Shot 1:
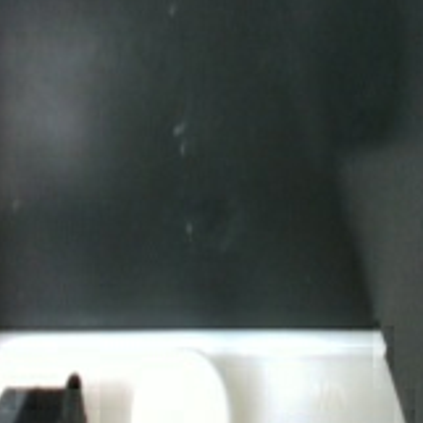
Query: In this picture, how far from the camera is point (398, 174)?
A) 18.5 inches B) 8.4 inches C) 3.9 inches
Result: C
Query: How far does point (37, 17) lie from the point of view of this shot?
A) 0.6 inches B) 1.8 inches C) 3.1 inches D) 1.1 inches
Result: C
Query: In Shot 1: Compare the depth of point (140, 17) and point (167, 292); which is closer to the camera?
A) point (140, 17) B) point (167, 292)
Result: A
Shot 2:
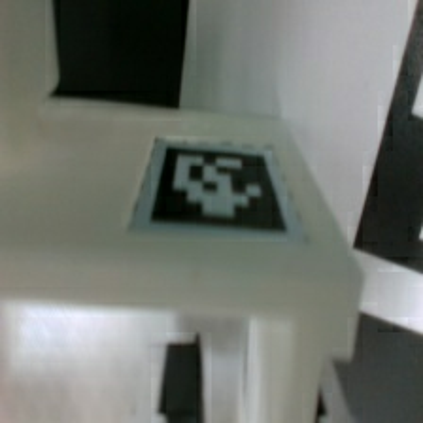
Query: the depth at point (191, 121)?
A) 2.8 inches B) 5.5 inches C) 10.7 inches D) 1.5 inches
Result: A
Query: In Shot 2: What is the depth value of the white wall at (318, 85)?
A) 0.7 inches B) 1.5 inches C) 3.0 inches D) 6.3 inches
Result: C
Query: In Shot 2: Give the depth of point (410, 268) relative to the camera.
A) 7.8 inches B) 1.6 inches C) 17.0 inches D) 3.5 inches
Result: D
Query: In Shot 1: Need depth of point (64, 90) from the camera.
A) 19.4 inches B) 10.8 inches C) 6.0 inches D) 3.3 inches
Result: D
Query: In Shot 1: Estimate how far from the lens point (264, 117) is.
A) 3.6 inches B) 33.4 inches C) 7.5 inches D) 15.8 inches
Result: A
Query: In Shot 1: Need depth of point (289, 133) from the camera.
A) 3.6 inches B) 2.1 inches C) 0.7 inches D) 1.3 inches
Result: A
